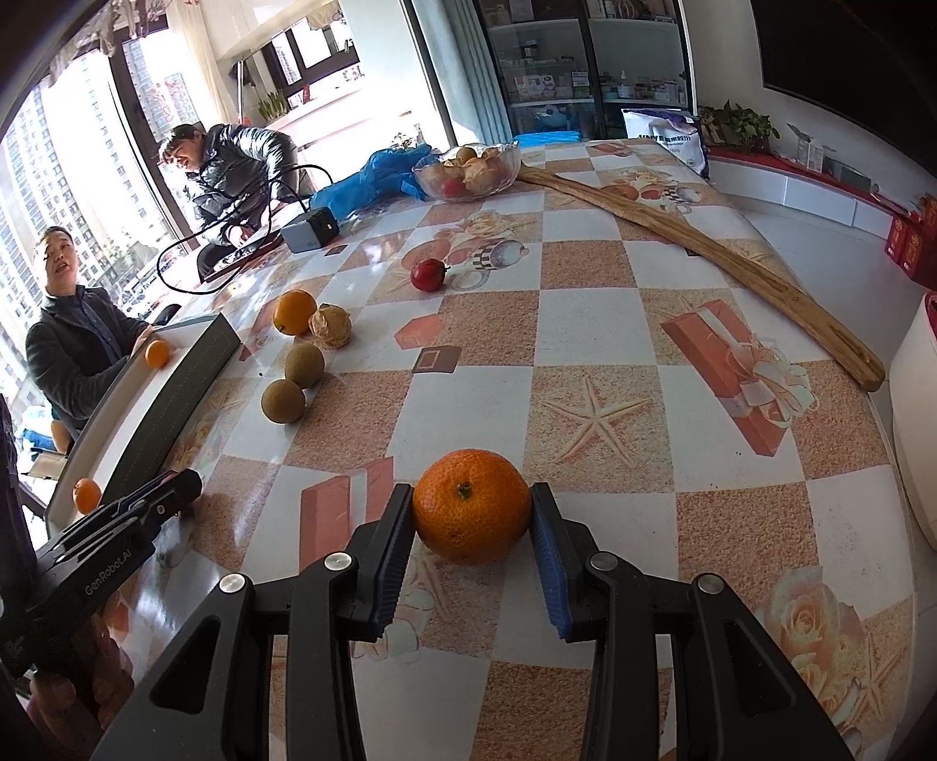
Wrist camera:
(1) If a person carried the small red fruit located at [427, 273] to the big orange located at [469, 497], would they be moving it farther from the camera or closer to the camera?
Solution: closer
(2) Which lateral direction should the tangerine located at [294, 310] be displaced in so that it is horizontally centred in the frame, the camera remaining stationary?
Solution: right
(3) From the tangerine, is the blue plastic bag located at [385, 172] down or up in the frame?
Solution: up
